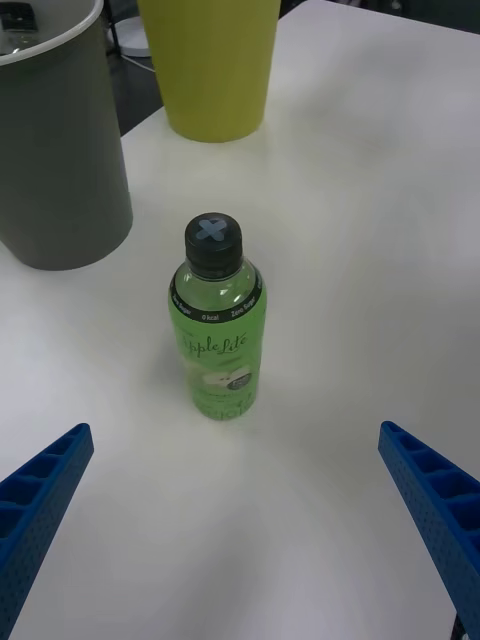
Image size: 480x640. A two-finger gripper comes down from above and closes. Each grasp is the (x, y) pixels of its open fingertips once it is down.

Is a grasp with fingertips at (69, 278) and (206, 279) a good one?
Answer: No

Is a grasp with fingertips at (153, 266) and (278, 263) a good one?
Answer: Yes

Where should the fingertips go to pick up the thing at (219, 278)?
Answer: [[143, 279], [288, 272]]

